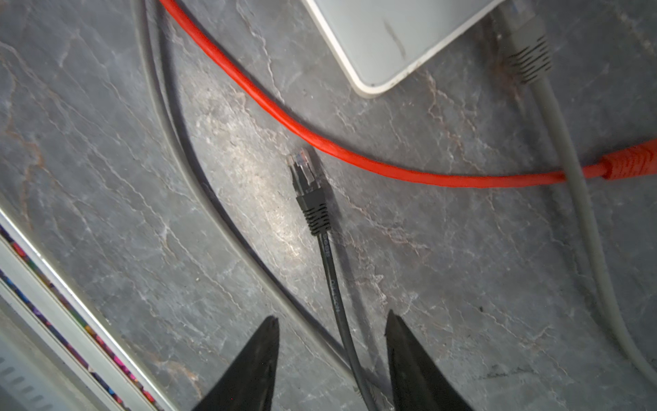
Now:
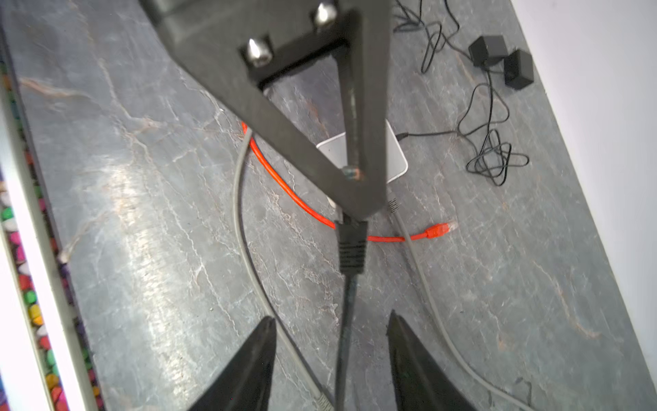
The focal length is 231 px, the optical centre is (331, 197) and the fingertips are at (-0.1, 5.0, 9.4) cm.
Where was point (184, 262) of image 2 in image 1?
[144, 223]
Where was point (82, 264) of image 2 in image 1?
[46, 233]
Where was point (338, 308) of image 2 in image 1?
[384, 282]
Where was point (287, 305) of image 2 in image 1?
[298, 276]
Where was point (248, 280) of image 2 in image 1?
[229, 245]
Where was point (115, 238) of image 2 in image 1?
[58, 199]
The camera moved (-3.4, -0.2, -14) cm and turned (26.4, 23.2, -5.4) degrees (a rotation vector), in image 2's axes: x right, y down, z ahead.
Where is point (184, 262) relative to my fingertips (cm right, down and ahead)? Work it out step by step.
Same point in image 1: (144, 223)
Lens distortion: small
Without the rotation = (144, 223) rotated by (-26.4, -23.2, 5.4) degrees = (-222, 376)
Disparity in x = -222 - 184 = -406 px
Pixels from centre = -222 - 331 = -553 px
Depth = (focal length × move right - pixels from centre × move ahead) / disparity = (231 × (-3.4) - (-553) × (-14)) / (-406) = (-785.4 - 7742) / (-406) = -8527.4 / (-406) = 21.0 cm
Right of the camera ≈ -13.4 cm
Down from the camera ≈ 5.5 cm
From the fingertips = (right, down, depth) - fingertips = (-13.4, 5.5, 21.0) - (-0.1, 5.0, 9.4) = (-13.3, 0.5, 11.6) cm
Between the fingers? no
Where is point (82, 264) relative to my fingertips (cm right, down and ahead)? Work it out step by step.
Same point in image 1: (46, 233)
Lens distortion: small
Without the rotation = (46, 233) rotated by (-26.4, -23.2, 5.4) degrees = (-826, 448)
Disparity in x = -826 - 82 = -908 px
Pixels from centre = -826 - 331 = -1157 px
Depth = (focal length × move right - pixels from centre × move ahead) / disparity = (231 × (-3.4) - (-1157) × (-14)) / (-908) = (-785.4 - 16198) / (-908) = -16983.4 / (-908) = 18.7 cm
Right of the camera ≈ -20.3 cm
Down from the camera ≈ 5.1 cm
From the fingertips = (right, down, depth) - fingertips = (-20.3, 5.1, 18.7) - (-0.1, 5.0, 9.4) = (-20.2, 0.1, 9.3) cm
Between the fingers? no
